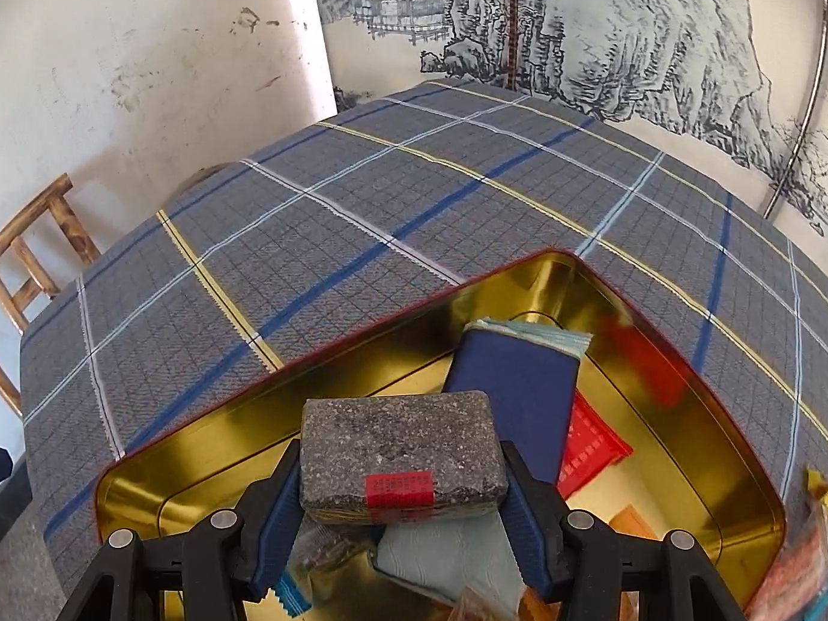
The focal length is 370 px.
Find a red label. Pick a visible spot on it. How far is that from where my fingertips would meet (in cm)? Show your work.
Where the fingertips would meet: pixel (403, 452), depth ≈ 12.9 cm
Red label: pixel (403, 489), depth ≈ 9.5 cm
Forward = object depth - fingertip depth = 9.5 - 12.9 = -3.4 cm
Right of the fingertips ≈ 0.0 cm
Down from the fingertips ≈ 0.1 cm
Total distance = √(forward² + right² + down²) = √((-3.4)² + 0.0² + 0.1²) = 3.4 cm
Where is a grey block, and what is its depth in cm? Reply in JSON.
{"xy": [380, 459], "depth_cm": 10.0}
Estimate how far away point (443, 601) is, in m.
0.102
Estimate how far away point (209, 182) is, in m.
0.321
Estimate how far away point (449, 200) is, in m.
0.262
